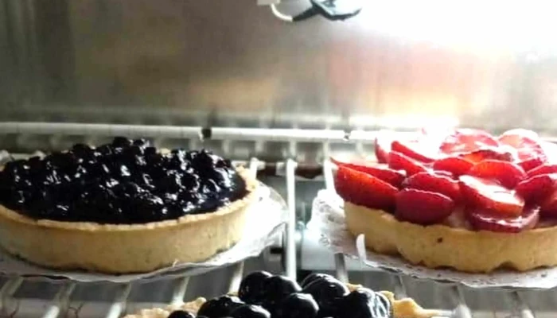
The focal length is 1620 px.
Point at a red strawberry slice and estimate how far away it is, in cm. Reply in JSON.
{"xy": [504, 222], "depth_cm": 70.0}
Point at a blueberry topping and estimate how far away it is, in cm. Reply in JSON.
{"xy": [278, 291], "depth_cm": 60.5}
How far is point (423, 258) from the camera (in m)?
0.712
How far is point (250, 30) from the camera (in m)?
0.863
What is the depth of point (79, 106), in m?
0.877
